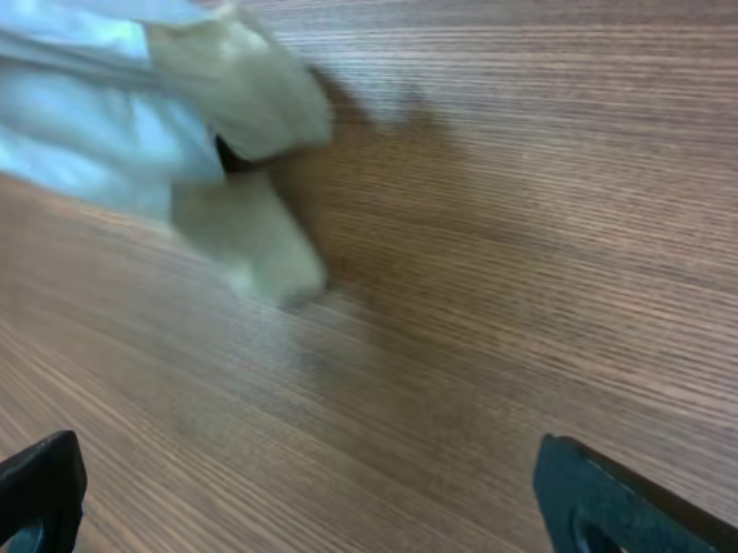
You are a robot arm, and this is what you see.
[request] camera to pixel column 398, row 312 distance pls
I need it in cm.
[reply] 26.4 cm
[request] camera to pixel column 726, row 203 distance pls
I need it in cm.
[reply] 20.4 cm
[request] So how far away from us is pixel column 724, row 192 in this picture (cm)?
[reply] 20.4 cm
